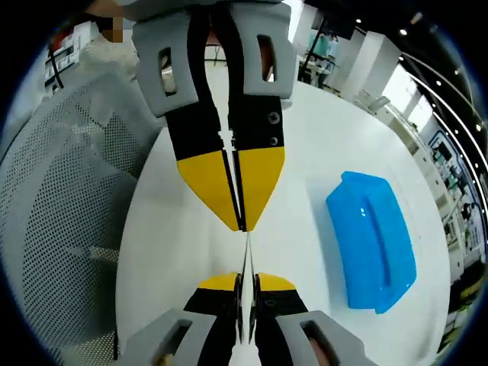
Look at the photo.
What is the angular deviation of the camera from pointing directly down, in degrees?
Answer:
37
